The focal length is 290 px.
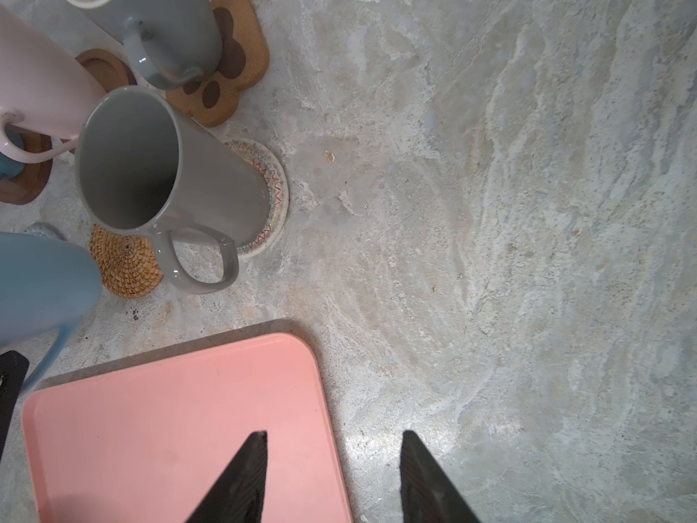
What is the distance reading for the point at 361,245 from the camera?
0.860ft

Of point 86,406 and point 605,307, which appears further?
point 86,406

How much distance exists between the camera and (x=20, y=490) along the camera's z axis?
0.328 meters

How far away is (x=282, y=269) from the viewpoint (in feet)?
0.902

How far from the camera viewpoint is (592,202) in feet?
0.765

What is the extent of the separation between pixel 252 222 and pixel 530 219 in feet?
0.730

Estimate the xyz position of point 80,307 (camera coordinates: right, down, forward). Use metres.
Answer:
(-0.233, 0.037, 0.236)

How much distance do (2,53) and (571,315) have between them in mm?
462

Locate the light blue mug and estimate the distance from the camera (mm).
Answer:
[5,290], 177 mm

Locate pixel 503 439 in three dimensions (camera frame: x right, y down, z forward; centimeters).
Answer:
(12.2, 13.3, 23.5)

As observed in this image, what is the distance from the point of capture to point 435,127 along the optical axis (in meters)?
0.256

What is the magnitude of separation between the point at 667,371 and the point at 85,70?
21.61 inches

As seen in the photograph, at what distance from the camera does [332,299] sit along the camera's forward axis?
26.4cm

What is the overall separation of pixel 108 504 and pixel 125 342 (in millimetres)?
179

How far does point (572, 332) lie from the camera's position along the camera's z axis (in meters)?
0.231

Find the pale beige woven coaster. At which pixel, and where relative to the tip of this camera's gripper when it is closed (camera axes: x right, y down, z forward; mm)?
(274, 190), offset (-62, -117, 182)

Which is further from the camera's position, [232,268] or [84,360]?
[84,360]

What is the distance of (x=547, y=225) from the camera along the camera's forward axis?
0.238m

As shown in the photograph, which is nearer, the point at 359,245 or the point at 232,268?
the point at 232,268
